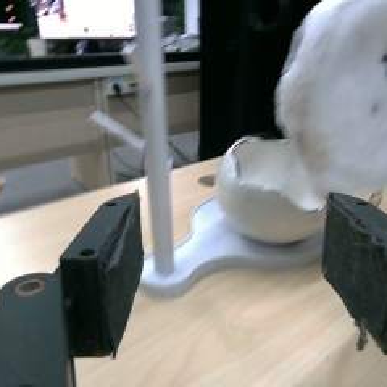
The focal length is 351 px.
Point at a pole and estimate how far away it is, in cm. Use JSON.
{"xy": [152, 121], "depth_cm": 27.3}
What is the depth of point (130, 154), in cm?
218.9
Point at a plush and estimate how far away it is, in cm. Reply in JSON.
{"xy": [374, 97], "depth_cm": 20.2}
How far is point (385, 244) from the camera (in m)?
0.073
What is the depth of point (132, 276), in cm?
9.0
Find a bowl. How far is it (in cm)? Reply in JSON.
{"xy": [261, 202], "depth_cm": 33.5}
